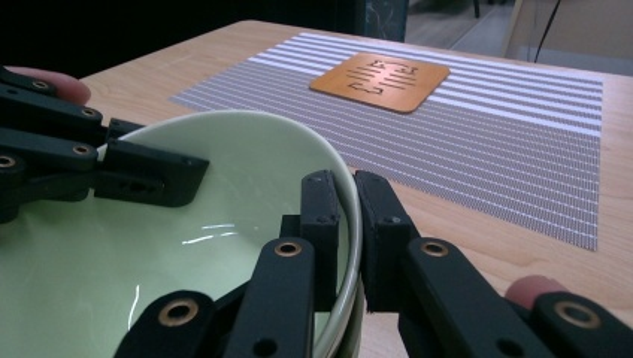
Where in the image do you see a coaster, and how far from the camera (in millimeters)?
(381, 81), 403 mm
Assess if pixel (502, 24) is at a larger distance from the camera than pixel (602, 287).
yes
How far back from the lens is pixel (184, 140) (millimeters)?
142 mm
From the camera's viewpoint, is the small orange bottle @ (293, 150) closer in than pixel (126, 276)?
small orange bottle not found
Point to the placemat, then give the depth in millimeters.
(484, 140), 301 mm
